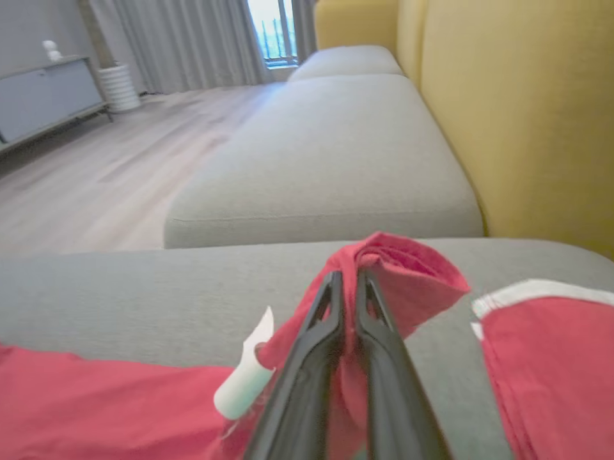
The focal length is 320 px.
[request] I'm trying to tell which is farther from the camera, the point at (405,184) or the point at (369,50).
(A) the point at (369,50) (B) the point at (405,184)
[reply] (A)
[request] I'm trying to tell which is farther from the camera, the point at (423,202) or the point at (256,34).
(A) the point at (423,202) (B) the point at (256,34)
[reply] (B)
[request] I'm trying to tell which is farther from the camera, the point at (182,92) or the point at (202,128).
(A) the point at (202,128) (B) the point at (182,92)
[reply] (B)
